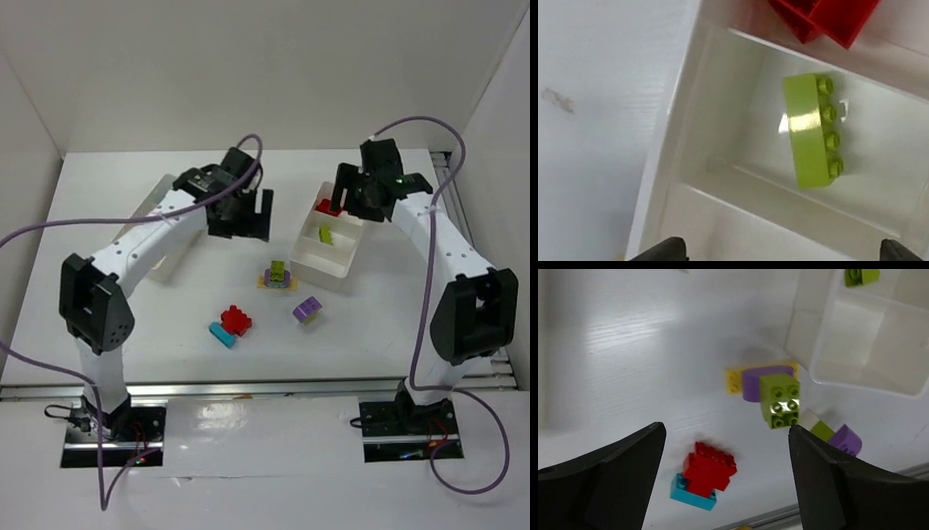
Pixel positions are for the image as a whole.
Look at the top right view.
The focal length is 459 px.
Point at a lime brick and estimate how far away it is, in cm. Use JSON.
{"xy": [812, 130], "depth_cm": 25.6}
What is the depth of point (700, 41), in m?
0.211
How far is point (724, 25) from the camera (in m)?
0.224
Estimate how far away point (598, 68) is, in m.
0.324
